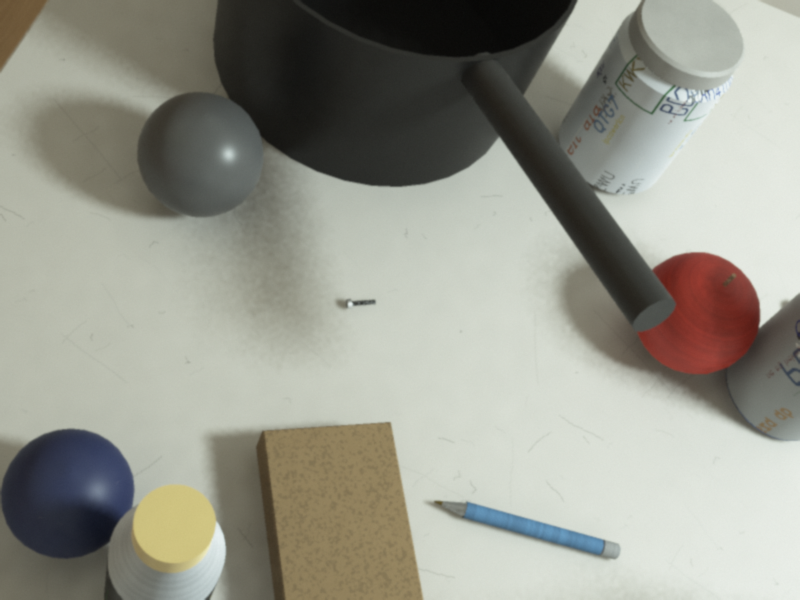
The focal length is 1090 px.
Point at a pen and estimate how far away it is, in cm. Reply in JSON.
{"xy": [534, 528], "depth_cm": 55.5}
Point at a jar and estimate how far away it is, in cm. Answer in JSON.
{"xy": [651, 92], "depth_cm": 60.9}
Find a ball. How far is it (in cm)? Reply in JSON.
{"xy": [66, 493], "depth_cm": 45.6}
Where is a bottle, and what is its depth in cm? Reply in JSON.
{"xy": [166, 548], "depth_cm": 39.7}
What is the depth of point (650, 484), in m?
0.594
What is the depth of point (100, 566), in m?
0.499
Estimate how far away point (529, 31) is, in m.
0.683
